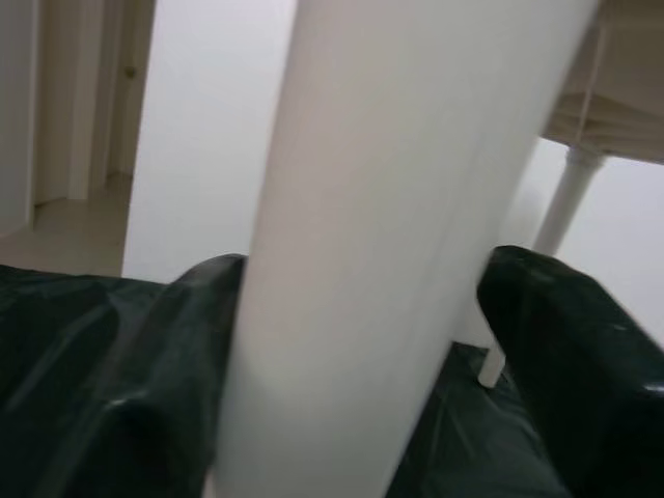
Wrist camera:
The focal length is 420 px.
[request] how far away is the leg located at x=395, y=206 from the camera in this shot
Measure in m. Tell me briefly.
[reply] Roughly 0.060 m from the viewpoint.
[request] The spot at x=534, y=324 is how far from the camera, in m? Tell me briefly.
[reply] Approximately 0.073 m.
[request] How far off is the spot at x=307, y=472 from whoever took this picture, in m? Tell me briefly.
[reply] It's about 0.073 m away.
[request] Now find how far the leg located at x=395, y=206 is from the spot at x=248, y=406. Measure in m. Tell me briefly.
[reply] Straight line: 0.042 m.
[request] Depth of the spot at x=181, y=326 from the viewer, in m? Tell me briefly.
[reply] 0.064 m, roughly.
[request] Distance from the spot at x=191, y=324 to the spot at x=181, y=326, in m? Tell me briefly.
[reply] roughly 0.002 m
